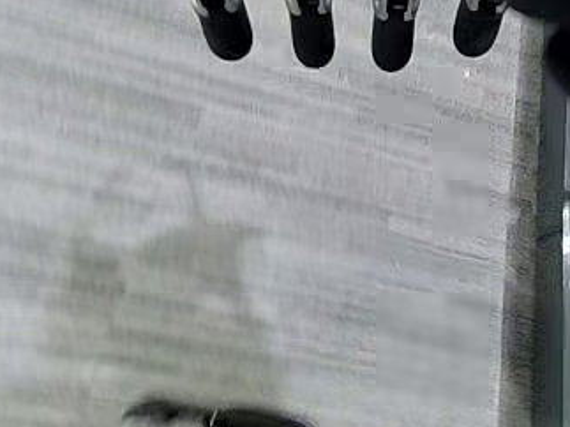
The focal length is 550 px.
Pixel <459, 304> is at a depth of 60.6 centimeters.
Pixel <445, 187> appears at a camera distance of 64.9 centimeters.
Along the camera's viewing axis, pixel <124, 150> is 62.1 centimeters out.
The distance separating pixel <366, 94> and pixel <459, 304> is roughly 27.9 centimeters.
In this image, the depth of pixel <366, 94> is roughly 67.4 centimeters.
